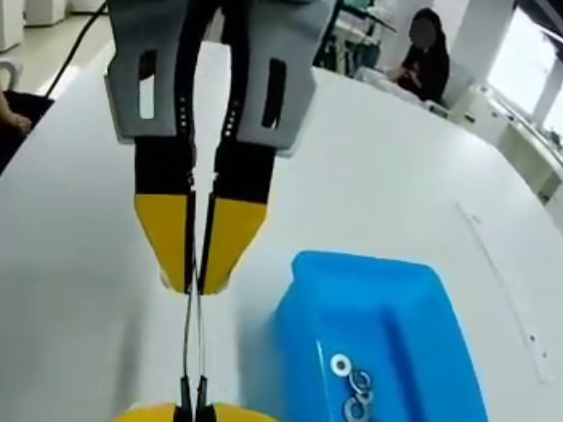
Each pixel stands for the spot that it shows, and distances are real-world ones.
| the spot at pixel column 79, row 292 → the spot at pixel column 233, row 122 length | 146 millimeters |
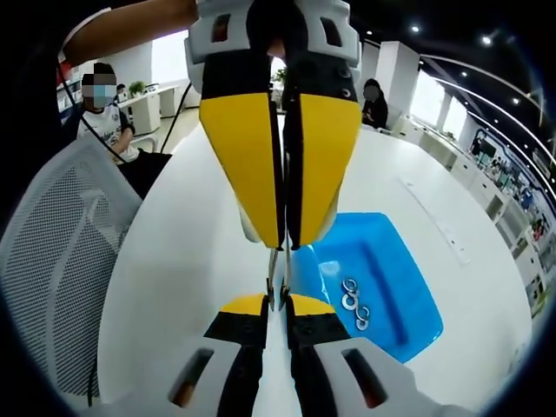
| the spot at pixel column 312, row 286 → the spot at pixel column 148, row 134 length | 3581 millimeters |
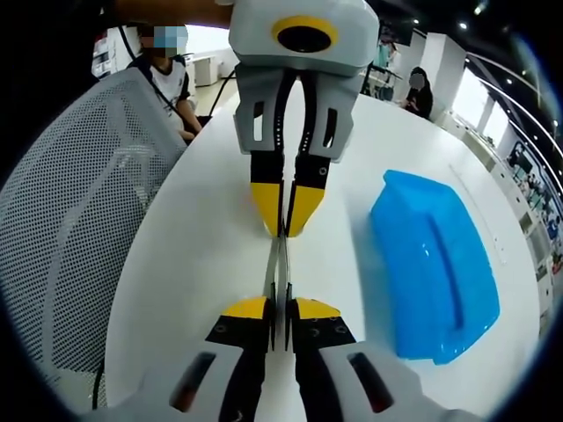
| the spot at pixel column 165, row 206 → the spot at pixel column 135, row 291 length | 92 millimeters |
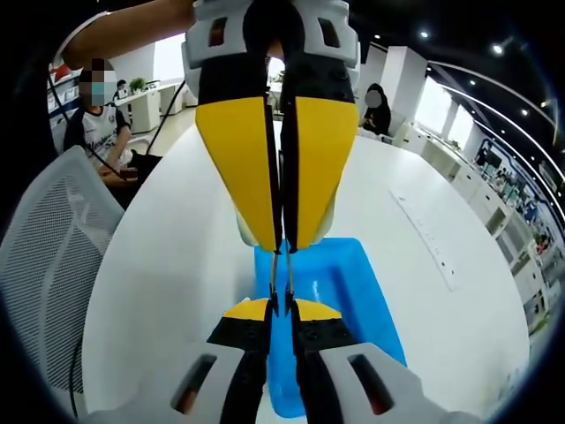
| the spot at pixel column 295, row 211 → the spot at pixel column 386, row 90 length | 4483 millimeters |
